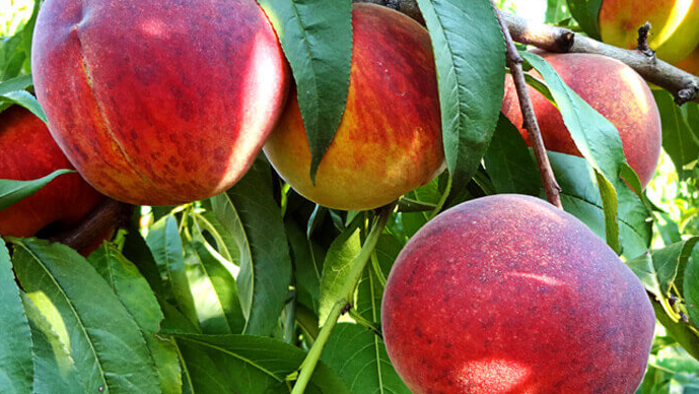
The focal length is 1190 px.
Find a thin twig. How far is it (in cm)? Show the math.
Location: (528, 117)
Endpoints: (491, 0), (557, 207)
Size in the image = sqrt((557 - 491)^2 + (207 - 0)^2) = 217 px
Real size ≈ 6.1 cm
Depth = focal length * real size / size in the image = 1190 * 6.1 / 217 = 33.5 cm
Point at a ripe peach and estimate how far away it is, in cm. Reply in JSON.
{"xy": [515, 324], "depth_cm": 30.5}
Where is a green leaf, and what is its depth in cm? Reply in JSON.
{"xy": [101, 355], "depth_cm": 34.2}
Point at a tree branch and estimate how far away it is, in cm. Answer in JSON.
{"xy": [649, 73], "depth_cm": 47.2}
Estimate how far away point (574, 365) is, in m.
0.307
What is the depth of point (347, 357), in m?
0.438
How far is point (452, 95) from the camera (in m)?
0.313
